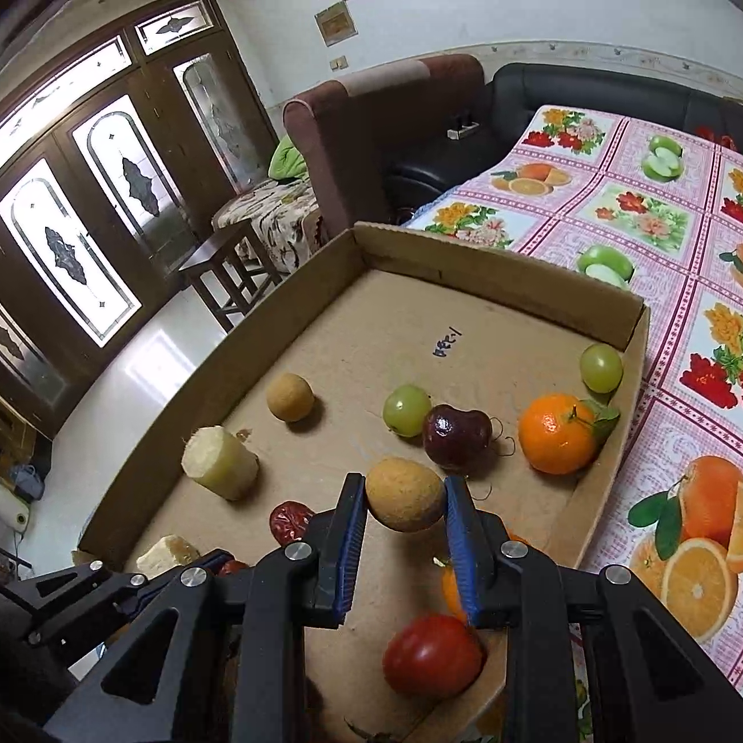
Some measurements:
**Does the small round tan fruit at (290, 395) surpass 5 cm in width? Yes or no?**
No.

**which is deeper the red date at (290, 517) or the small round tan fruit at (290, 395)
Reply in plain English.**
Looks like the small round tan fruit.

